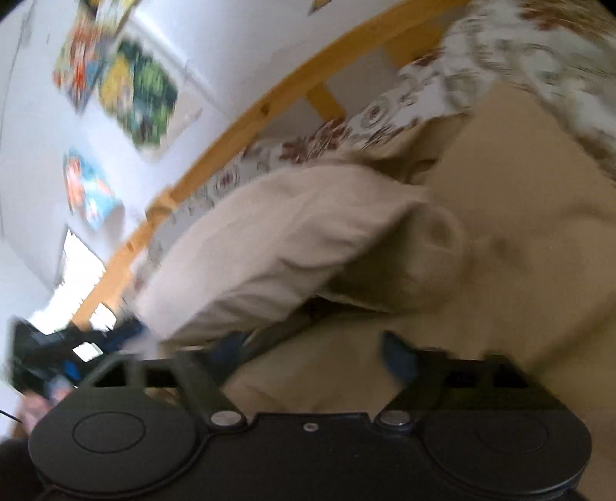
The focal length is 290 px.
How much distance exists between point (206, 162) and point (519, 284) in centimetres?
70.0

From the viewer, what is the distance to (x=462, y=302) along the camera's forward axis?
0.169m

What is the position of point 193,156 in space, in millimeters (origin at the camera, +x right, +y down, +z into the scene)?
(-332, -305, 717)

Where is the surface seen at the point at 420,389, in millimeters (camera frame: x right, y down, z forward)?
(28, 32, 66)

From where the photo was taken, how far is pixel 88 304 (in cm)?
51.8

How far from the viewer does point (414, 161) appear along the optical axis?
26.3 centimetres

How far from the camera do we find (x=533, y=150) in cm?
15.9

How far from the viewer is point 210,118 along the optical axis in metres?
0.636

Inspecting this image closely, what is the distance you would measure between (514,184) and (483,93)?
0.183m

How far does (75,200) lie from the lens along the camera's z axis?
687 millimetres

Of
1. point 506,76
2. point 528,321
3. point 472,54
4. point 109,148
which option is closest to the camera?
point 528,321

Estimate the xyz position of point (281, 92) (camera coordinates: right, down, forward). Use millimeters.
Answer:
(-63, -360, 520)

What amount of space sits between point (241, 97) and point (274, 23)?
0.202 metres

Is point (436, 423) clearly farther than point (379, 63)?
No

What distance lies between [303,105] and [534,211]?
0.527 meters

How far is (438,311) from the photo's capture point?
0.176m

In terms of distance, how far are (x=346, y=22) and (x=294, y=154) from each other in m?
0.323

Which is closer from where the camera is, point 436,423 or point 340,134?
point 436,423

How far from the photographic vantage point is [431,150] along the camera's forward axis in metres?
0.258

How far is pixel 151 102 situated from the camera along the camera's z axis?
0.611 meters

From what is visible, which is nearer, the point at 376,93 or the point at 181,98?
the point at 376,93

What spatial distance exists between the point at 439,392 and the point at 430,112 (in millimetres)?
344

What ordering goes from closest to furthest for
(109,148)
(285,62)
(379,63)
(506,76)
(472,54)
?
(506,76), (472,54), (379,63), (285,62), (109,148)
